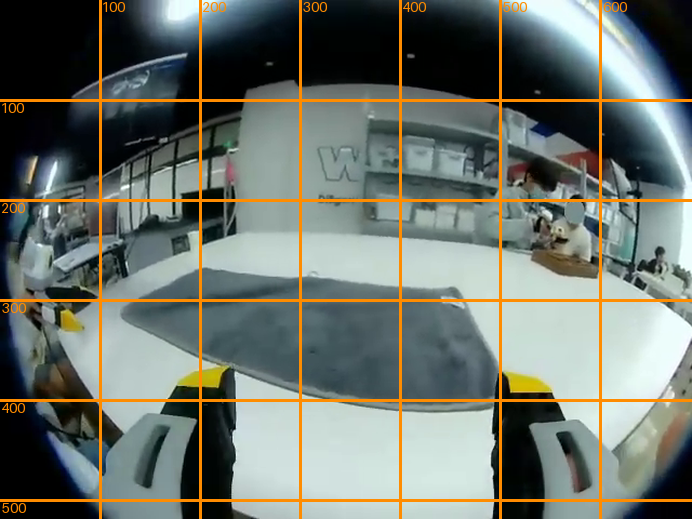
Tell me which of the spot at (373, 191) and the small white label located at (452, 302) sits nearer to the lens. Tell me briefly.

The nearer one is the small white label located at (452, 302).

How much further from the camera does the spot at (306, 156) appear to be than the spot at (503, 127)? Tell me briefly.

The gap is 2.7 ft.

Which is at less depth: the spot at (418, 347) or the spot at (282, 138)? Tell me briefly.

the spot at (418, 347)

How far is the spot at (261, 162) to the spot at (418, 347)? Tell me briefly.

Estimated: 9.6 ft.

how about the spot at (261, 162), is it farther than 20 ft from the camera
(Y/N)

N

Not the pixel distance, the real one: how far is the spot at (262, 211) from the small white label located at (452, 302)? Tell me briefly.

The distance is about 9.0 ft.

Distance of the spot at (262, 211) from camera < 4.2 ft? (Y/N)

N

